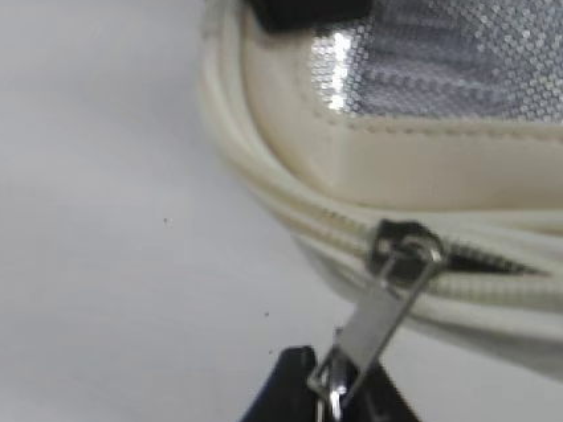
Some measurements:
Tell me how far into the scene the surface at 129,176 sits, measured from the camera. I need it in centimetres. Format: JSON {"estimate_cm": 23.7}
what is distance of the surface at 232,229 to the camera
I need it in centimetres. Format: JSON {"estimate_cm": 22.0}
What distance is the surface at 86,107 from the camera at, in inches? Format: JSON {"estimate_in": 9.9}
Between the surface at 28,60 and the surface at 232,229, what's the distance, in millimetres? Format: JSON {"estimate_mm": 115}
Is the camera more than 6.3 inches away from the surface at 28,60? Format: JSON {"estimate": true}
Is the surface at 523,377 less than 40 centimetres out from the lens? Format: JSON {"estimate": true}
